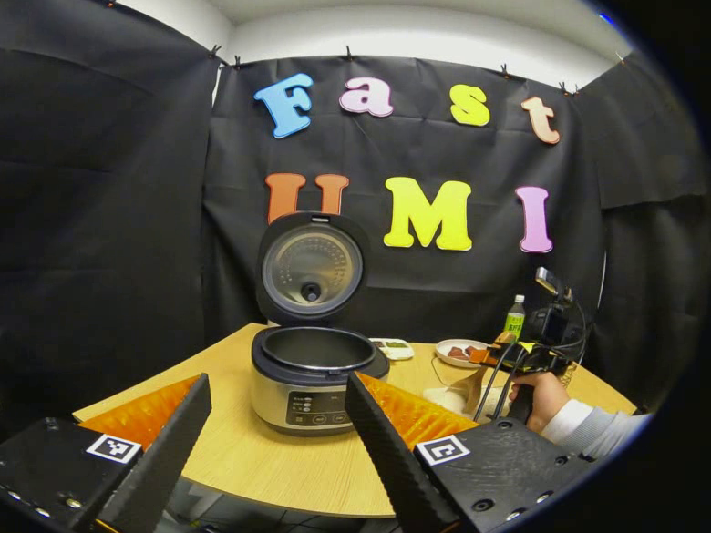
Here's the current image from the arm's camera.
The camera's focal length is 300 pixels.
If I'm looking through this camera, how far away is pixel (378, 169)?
105.7 centimetres.

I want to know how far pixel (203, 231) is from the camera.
100.9 centimetres.

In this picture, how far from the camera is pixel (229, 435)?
34.8 centimetres.

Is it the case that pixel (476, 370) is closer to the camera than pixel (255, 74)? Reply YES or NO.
YES.

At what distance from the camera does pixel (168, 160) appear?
80.3 centimetres.

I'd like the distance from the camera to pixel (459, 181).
105.4 centimetres.

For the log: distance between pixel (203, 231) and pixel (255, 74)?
87.3 centimetres.

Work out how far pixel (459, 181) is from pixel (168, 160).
110.3 centimetres.

